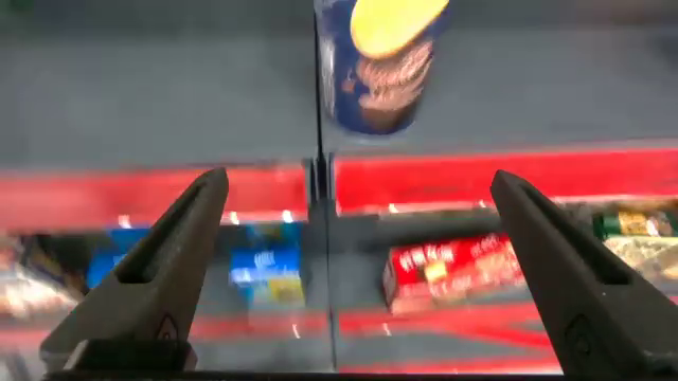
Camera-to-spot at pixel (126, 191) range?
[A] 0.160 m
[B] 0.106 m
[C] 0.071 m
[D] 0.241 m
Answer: [D] 0.241 m
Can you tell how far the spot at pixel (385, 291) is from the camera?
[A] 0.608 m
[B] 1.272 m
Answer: [A] 0.608 m
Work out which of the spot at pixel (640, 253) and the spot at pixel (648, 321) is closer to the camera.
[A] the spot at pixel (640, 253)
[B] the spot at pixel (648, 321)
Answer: [B] the spot at pixel (648, 321)
